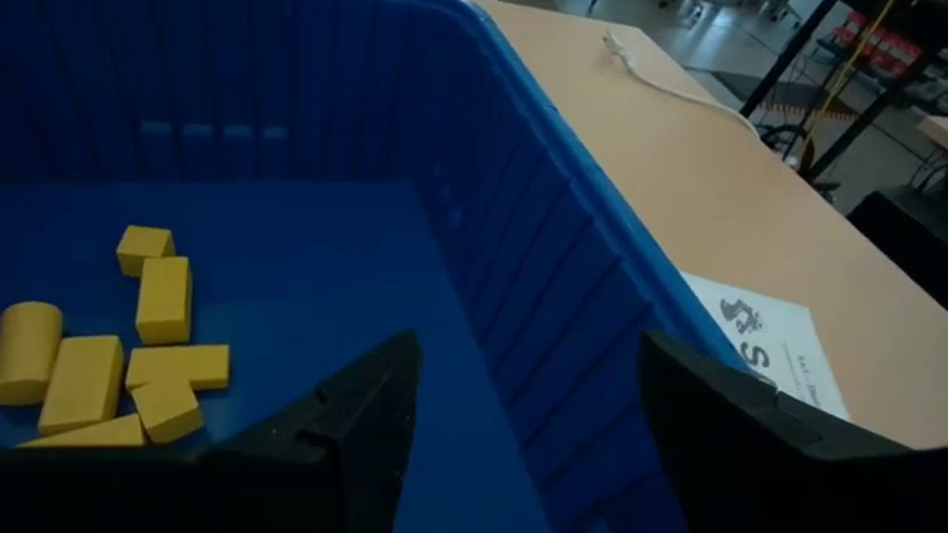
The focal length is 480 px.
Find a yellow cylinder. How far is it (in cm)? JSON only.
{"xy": [31, 320], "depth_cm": 31.0}
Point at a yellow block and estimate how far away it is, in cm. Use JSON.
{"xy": [80, 404], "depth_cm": 28.6}
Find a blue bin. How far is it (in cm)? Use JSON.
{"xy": [334, 133], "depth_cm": 44.8}
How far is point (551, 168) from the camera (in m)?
0.313
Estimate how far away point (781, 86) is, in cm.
337.6
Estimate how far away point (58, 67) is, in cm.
34.9
